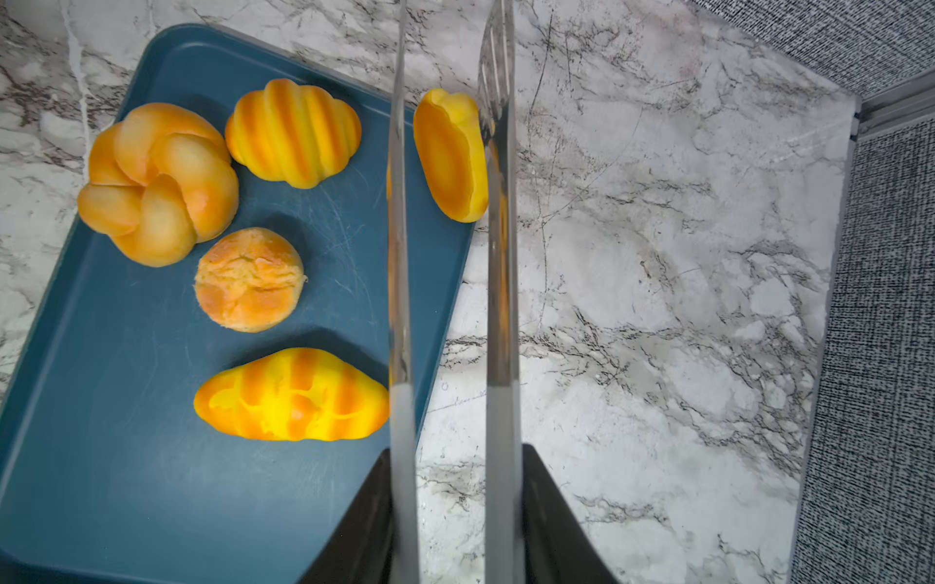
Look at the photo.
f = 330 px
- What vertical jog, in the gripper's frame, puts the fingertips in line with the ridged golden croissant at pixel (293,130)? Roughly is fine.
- up by 0.08 metres
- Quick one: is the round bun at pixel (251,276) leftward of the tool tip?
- yep
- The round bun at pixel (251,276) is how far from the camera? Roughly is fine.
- 0.22 metres
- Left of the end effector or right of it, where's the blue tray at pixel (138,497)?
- left
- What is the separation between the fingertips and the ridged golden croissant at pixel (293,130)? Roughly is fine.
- 0.22 metres
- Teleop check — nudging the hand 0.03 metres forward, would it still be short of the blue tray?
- yep
